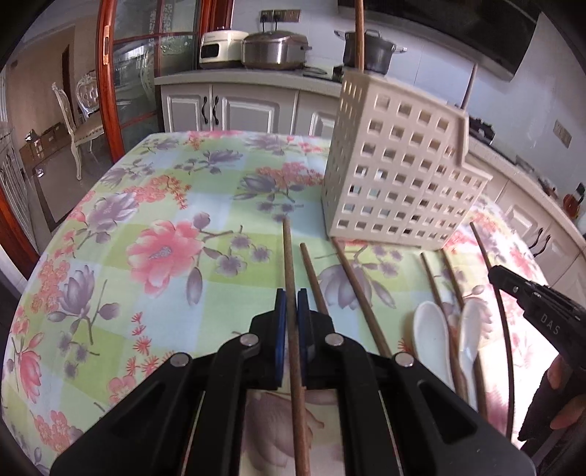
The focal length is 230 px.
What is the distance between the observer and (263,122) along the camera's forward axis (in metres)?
0.747

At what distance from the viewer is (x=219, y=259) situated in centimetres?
18.3

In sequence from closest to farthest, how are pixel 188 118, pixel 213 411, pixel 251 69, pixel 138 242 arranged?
pixel 213 411 < pixel 138 242 < pixel 251 69 < pixel 188 118

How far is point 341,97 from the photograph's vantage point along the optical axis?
6.97 inches

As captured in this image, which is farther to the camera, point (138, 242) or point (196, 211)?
point (196, 211)

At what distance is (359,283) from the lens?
182mm

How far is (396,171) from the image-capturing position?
155 mm

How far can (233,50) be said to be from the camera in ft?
2.570

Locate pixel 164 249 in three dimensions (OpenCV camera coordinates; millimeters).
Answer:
(-115, 8, 182)

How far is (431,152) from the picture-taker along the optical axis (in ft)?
0.455

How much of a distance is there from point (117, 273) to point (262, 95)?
74.9 centimetres

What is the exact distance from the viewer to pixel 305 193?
0.265m

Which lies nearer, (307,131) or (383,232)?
(383,232)

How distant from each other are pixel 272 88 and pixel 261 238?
2.213 feet

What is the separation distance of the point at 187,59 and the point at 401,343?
1.678 m

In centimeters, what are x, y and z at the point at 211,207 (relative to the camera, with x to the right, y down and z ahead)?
(-8.5, -3.5, 22.8)

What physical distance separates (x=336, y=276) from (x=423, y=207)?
0.332ft

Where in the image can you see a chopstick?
(289, 263)
